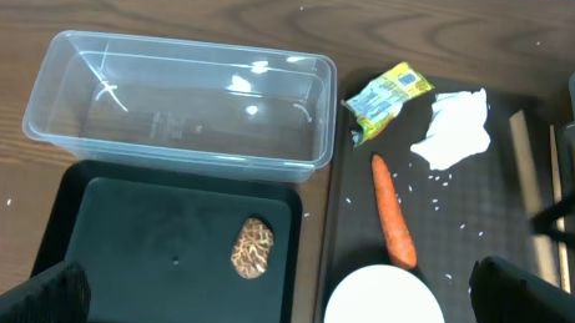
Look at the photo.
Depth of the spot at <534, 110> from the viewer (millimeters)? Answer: 545
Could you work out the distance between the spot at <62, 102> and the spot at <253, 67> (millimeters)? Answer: 223
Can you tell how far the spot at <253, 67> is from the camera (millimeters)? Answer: 472
